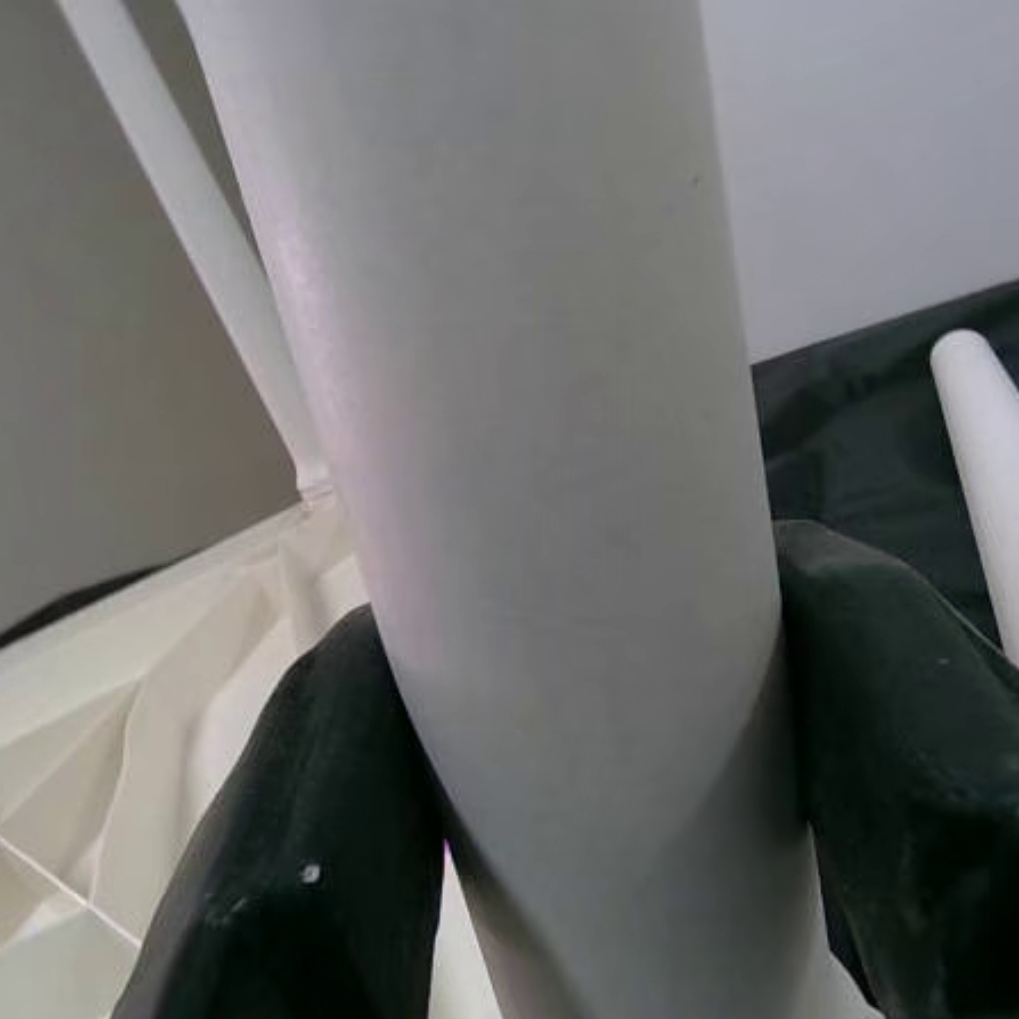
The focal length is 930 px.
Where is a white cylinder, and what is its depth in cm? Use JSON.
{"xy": [482, 192], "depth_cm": 6.0}
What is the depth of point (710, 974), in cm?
7.8
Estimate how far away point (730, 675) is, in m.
0.072
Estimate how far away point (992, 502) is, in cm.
34.2
